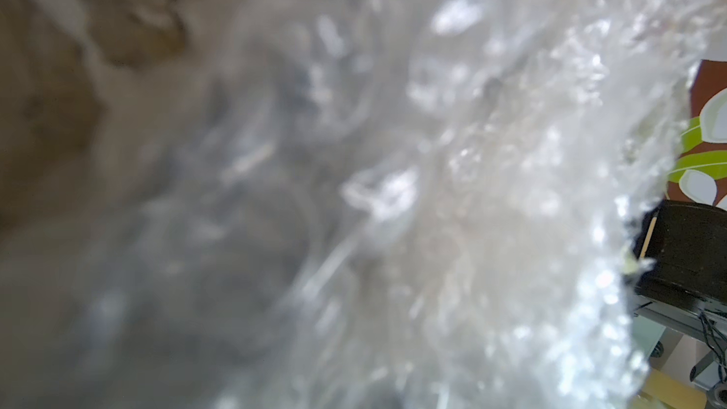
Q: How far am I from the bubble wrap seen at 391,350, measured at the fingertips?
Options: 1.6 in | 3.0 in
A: 1.6 in
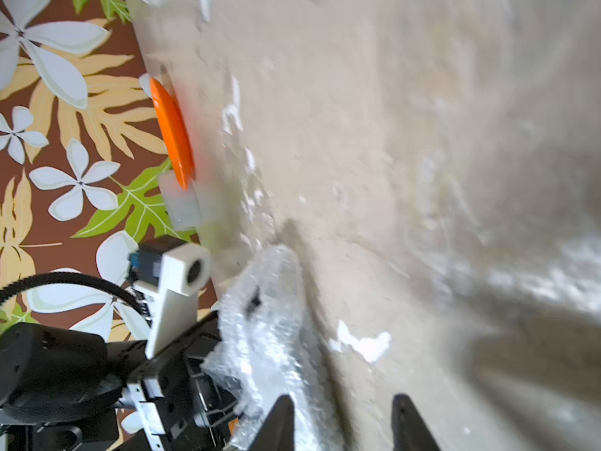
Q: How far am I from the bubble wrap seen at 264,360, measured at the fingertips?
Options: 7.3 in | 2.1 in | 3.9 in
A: 3.9 in
